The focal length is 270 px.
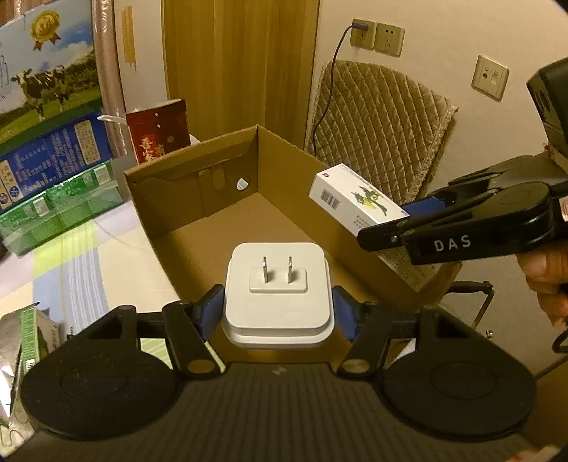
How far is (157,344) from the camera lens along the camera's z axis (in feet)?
0.88

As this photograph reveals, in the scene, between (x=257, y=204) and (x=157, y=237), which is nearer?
(x=157, y=237)

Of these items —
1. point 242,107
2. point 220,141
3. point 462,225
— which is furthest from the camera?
point 242,107

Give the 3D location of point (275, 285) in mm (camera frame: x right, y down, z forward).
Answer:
(-2, 31, 137)

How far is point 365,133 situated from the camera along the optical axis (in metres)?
0.69

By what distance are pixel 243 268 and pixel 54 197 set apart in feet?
1.33

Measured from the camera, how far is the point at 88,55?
0.24m

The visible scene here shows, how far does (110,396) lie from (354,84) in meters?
0.79

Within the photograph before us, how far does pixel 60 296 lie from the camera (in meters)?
0.29

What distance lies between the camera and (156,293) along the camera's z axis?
1.041 feet

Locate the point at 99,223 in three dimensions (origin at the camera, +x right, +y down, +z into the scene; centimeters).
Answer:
(-32.0, -0.5, 39.5)

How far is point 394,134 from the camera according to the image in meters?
0.62

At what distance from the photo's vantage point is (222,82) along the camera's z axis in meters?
0.62

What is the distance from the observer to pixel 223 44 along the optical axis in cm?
54.9

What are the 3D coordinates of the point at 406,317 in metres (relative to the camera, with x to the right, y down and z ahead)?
(0.047, 0.034, 0.086)

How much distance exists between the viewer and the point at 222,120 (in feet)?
2.29

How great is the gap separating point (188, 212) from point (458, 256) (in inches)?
14.27

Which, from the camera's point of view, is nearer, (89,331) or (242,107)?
(89,331)

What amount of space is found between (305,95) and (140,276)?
2.598 feet

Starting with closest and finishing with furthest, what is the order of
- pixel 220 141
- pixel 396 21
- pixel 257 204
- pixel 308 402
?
pixel 308 402
pixel 220 141
pixel 257 204
pixel 396 21

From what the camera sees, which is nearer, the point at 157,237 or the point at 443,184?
the point at 157,237

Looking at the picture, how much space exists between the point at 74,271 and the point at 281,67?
755 mm

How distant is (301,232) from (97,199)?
35.8 centimetres
